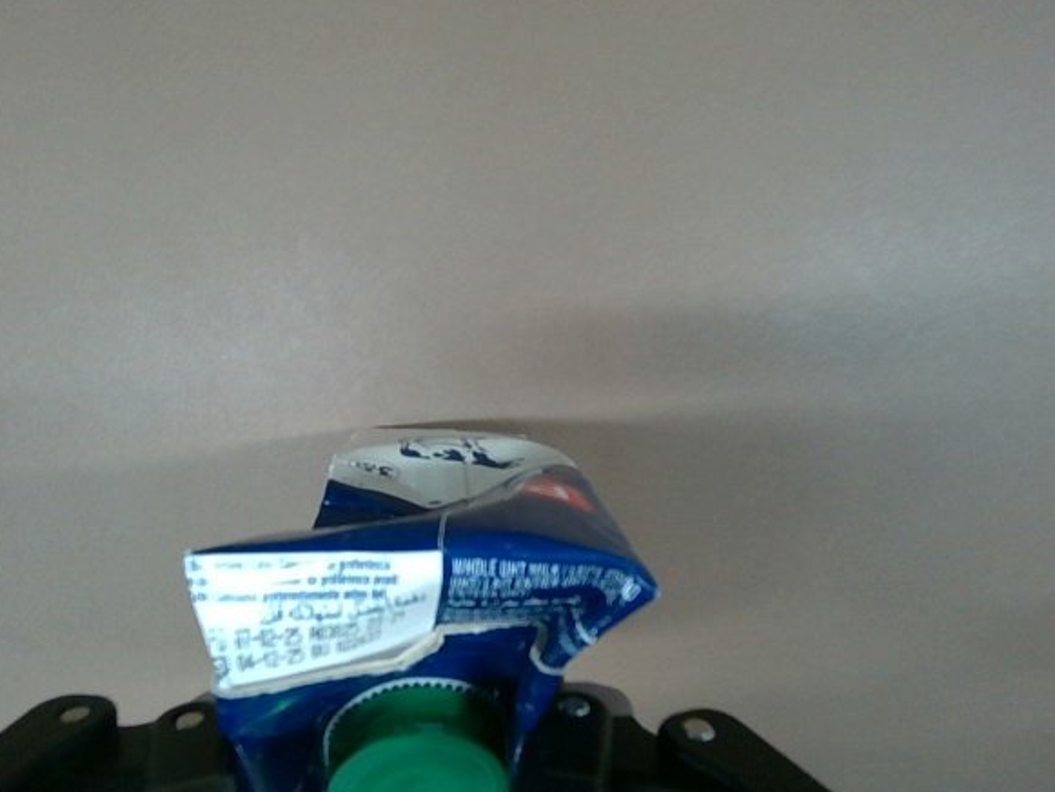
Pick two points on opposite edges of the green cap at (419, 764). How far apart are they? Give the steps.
True size ≈ 2.7 cm
Edge pixels: (330, 767), (500, 762)
Size in pixels = √((500 − 330)² + (767 − 762)²) = 170 px
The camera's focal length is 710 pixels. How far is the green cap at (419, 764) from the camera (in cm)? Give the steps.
Distance = focal length × true size / size in pixels = 710 × 2.7 / 170 = 11.3 cm
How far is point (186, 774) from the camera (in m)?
0.106
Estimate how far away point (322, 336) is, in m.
0.296
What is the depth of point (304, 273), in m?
0.294
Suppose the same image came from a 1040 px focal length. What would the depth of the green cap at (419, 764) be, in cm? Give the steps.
Distance = focal length × true size / size in pixels = 1040 × 2.7 / 170 = 16.5 cm
